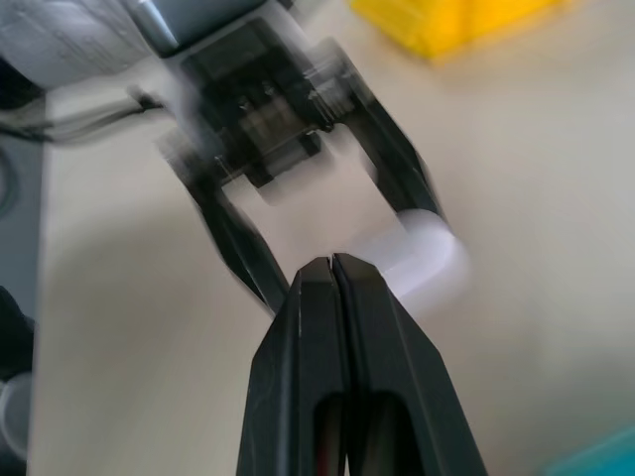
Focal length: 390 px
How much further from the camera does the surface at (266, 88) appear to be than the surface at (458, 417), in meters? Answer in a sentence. The surface at (266, 88) sits deeper in the scene than the surface at (458, 417), by 0.073 meters.
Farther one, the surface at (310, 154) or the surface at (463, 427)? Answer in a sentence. Out of the surface at (310, 154) and the surface at (463, 427), the one further from the camera is the surface at (310, 154).
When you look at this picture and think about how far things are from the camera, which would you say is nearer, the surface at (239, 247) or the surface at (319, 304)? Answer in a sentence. Between the surface at (239, 247) and the surface at (319, 304), the one closer to the camera is the surface at (319, 304).
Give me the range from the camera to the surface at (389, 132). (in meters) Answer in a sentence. The estimated depth of the surface at (389, 132) from the camera is 0.136 meters.
